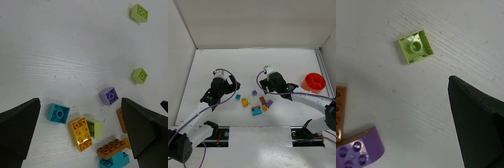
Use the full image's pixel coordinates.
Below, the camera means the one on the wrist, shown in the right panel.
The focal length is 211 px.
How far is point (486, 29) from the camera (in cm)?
26.2
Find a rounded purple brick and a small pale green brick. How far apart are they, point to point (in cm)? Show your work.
Rounded purple brick: pixel (354, 153), depth ≈ 22.6 cm
Small pale green brick: pixel (415, 46), depth ≈ 23.3 cm
Gap across the image ≈ 13.5 cm
Depth gap = 23.3 − 22.6 = 0.7 cm
Distance = √(gap across the image² + depth gap²) = √(13.5² + 0.7²) = 13.5 cm
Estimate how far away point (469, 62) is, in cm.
25.9
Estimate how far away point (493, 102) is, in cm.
9.5
